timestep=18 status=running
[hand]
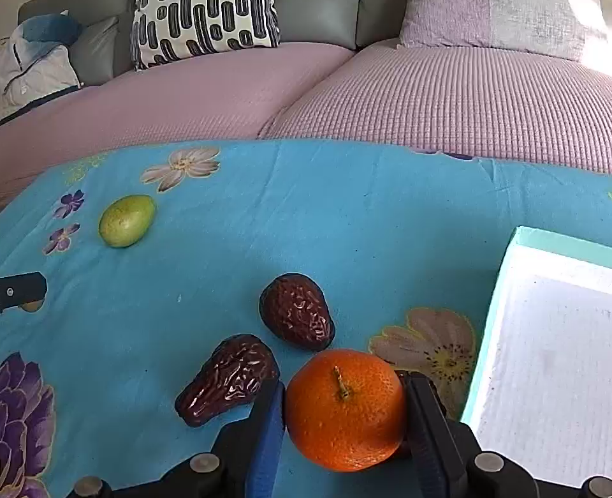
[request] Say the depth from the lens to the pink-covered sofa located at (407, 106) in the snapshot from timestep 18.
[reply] Roughly 41.3 centimetres.
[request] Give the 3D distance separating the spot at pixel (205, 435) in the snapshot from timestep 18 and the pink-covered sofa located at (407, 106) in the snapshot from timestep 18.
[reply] Roughly 38.7 centimetres.
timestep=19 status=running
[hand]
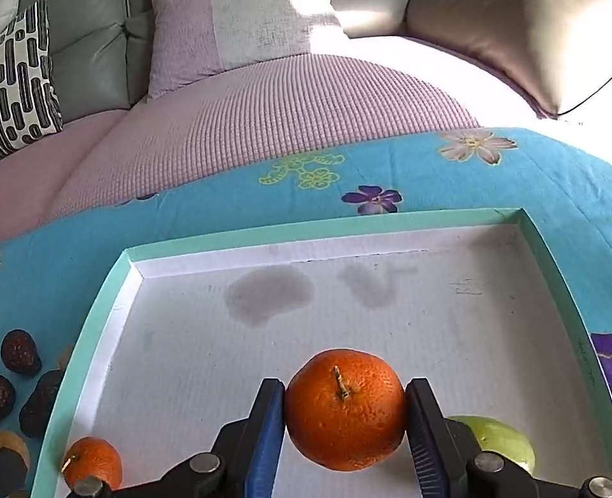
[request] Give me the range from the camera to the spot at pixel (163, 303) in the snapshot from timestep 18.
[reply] Roughly 24.4 centimetres.
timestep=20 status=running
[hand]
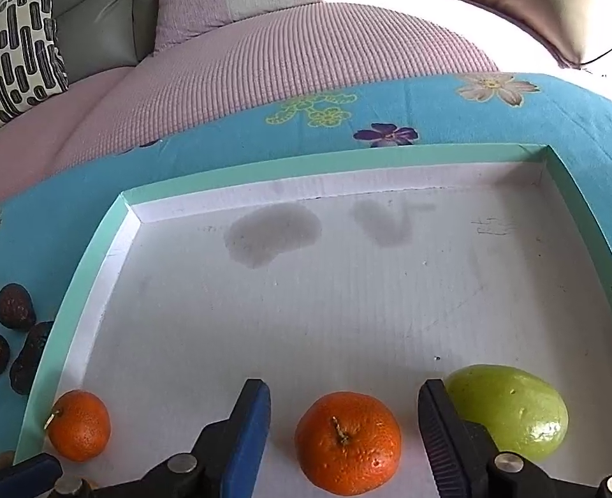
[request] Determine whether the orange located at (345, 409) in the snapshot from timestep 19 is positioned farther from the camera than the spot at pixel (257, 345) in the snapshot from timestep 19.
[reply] No.
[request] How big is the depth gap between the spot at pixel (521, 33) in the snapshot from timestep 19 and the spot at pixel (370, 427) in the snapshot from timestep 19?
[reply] Roughly 34.4 centimetres.
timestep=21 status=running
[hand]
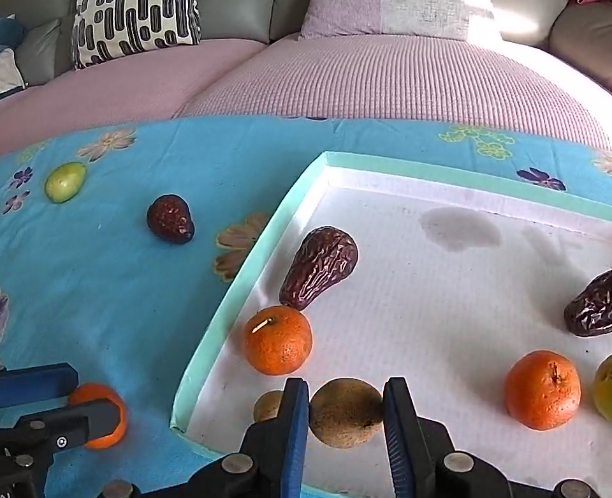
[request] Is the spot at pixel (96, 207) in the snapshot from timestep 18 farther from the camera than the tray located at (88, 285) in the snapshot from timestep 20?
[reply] Yes.
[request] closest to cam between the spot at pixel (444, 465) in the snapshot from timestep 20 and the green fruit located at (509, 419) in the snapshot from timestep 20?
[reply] The spot at pixel (444, 465) in the snapshot from timestep 20.
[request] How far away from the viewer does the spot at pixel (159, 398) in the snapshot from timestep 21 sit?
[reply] Roughly 19.4 centimetres.
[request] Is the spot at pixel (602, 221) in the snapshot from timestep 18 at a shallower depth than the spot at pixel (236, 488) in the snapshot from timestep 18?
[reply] No.
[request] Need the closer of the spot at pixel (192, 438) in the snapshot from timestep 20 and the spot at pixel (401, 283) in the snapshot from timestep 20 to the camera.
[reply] The spot at pixel (192, 438) in the snapshot from timestep 20.
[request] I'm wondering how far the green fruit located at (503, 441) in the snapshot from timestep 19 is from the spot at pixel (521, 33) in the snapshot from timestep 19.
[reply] Roughly 55.8 centimetres.
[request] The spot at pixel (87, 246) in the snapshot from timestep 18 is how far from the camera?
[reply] Roughly 31.0 centimetres.
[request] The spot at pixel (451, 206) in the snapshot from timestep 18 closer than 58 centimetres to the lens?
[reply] Yes.
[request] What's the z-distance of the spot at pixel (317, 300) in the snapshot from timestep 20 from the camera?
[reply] Roughly 19.7 centimetres.
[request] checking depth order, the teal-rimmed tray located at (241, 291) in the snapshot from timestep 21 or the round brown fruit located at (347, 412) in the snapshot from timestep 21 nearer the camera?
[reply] The round brown fruit.
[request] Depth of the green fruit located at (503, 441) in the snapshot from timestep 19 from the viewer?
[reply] Roughly 12.4 centimetres.
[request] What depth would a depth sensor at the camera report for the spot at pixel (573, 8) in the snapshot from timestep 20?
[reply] Roughly 34.0 centimetres.
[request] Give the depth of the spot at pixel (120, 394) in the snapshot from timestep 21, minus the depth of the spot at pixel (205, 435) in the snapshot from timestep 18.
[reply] 2.7 centimetres.
